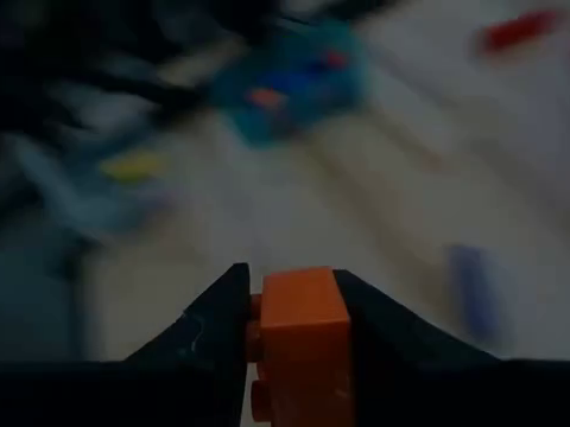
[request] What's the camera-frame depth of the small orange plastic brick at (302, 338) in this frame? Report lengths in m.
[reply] I'd say 0.077 m.
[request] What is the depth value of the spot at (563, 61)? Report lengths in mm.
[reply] Looks like 442 mm.
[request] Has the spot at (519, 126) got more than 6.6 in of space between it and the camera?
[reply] yep
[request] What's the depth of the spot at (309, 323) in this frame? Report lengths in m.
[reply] 0.077 m or so.
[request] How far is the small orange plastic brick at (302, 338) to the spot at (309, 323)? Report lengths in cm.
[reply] Roughly 0.3 cm.
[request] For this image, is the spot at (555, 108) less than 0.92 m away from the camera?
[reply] yep
